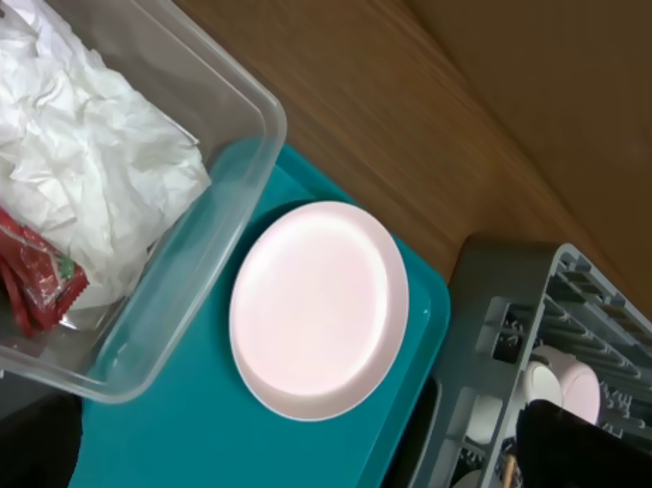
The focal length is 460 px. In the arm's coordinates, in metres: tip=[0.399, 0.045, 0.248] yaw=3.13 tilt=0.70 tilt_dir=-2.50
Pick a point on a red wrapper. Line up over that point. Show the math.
Red wrapper: pixel (40, 277)
Where the gripper would land: (96, 290)
Gap right in the image ~ -0.032 m
Gap up in the image ~ 0.012 m
Image right, in the arm's axes = (cos(yaw), sin(yaw)) = (cos(3.13), sin(3.13)) = (-1.000, 0.012)
Image up, in the arm's axes = (-sin(yaw), cos(yaw)) = (-0.012, -1.000)
Move = gap right * image right + gap up * image up = -0.032 * (-1.000, 0.012) + 0.012 * (-0.012, -1.000) = (0.032, -0.012) m
Goal = tip + move = (0.399, 0.045) + (0.032, -0.012) = (0.431, 0.033) m
Length of the move = sqrt(0.032**2 + (-0.012)**2) = 0.034 m
Lined up before the move (within 0.02 m)? 0.034 >= 0.02, so no
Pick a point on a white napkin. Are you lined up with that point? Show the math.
White napkin: pixel (75, 153)
Where the gripper would land: (96, 290)
Gap right in the image ~ -0.013 m
Gap up in the image ~ 0.084 m
Image right, in the arm's axes = (cos(yaw), sin(yaw)) = (cos(3.13), sin(3.13)) = (-1.000, 0.012)
Image up, in the arm's axes = (-sin(yaw), cos(yaw)) = (-0.012, -1.000)
Move = gap right * image right + gap up * image up = -0.013 * (-1.000, 0.012) + 0.084 * (-0.012, -1.000) = (0.012, -0.084) m
Goal = tip + move = (0.399, 0.045) + (0.012, -0.084) = (0.411, -0.039) m
Length of the move = sqrt(0.012**2 + (-0.084)**2) = 0.085 m
Lined up (within 0.02 m)? 0.085 >= 0.02, so no
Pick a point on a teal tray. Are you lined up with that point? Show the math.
Teal tray: pixel (191, 446)
Where the gripper would land: (96, 290)
Gap right in the image ~ 0.071 m
Gap up in the image ~ -0.130 m
Image right, in the arm's axes = (cos(yaw), sin(yaw)) = (cos(3.13), sin(3.13)) = (-1.000, 0.012)
Image up, in the arm's axes = (-sin(yaw), cos(yaw)) = (-0.012, -1.000)
Move = gap right * image right + gap up * image up = 0.071 * (-1.000, 0.012) + (-0.130) * (-0.012, -1.000) = (-0.069, 0.131) m
Goal = tip + move = (0.399, 0.045) + (-0.069, 0.131) = (0.330, 0.176) m
Length of the move = sqrt((-0.069)**2 + 0.131**2) = 0.148 m
Lined up (within 0.02 m)? 0.148 >= 0.02, so no
